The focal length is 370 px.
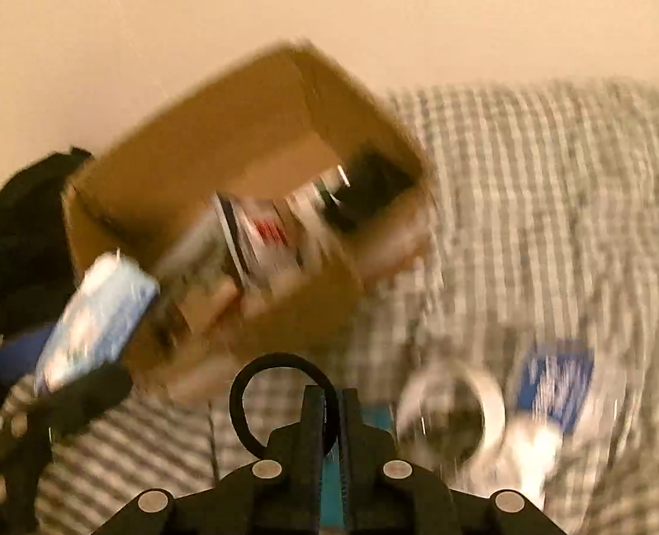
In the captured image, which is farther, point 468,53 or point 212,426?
point 468,53

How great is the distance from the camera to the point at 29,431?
0.09 metres

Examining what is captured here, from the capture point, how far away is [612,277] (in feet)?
0.89

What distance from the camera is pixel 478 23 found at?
379mm

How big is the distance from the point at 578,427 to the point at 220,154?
0.43 m

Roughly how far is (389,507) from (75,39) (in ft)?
2.21

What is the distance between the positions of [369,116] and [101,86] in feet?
1.58

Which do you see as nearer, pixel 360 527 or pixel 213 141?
pixel 360 527

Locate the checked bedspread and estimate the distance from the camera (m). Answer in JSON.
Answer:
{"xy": [597, 213], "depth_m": 0.307}

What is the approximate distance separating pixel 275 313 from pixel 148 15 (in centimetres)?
48.4

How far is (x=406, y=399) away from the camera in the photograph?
0.898ft

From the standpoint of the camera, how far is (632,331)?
232 millimetres

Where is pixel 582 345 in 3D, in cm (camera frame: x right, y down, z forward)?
(22.1, 6.2, 25.8)

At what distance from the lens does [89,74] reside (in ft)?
1.46

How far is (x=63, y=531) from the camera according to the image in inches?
6.52

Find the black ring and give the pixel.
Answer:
[270,378]

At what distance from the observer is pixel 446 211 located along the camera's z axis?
1.220ft

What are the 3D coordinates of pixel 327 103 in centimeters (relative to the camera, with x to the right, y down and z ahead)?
(-0.2, -17.2, 35.6)

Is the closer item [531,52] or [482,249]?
[482,249]
